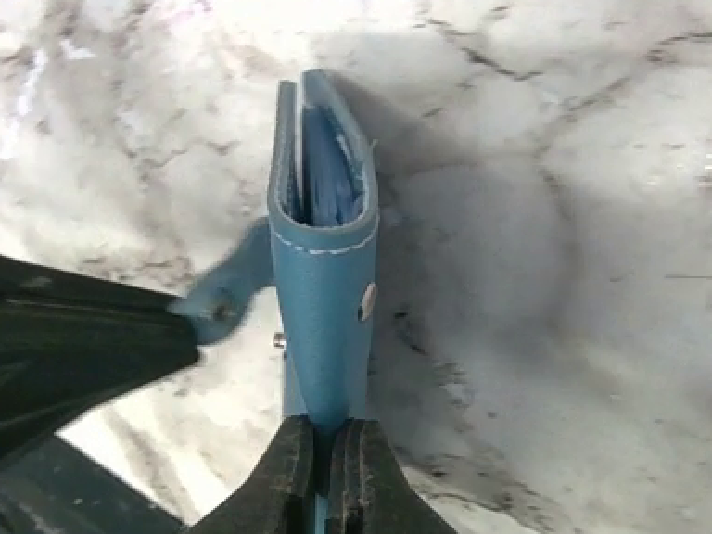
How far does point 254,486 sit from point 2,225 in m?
0.269

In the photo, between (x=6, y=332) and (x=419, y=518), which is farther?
(x=6, y=332)

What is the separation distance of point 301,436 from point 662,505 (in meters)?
0.086

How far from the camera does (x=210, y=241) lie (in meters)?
0.244

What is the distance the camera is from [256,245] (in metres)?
0.195

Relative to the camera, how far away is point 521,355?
18.0 cm

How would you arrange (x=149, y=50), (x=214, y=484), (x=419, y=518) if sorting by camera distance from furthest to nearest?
(x=214, y=484) → (x=149, y=50) → (x=419, y=518)

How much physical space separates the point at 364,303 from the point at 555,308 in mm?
57

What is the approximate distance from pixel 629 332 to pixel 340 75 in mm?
88

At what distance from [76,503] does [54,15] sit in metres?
0.228

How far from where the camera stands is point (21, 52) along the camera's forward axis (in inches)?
11.13

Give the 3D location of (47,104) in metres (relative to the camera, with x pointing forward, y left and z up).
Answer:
(0.281, 0.105, 0.055)

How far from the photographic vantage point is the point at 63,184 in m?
0.291

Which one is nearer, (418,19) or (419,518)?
(419,518)

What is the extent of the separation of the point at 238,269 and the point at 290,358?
5.2 centimetres

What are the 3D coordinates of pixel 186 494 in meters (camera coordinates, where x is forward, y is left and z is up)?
(0.305, 0.065, -0.088)

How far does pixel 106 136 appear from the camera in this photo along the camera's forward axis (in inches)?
10.35

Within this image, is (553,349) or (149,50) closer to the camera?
(553,349)

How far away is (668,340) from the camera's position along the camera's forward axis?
15.5cm

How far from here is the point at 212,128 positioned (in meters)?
0.227

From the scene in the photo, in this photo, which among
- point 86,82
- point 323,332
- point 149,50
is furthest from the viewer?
point 86,82

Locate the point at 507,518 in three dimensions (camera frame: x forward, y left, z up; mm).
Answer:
(197, -38, -63)

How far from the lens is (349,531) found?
3.57 inches
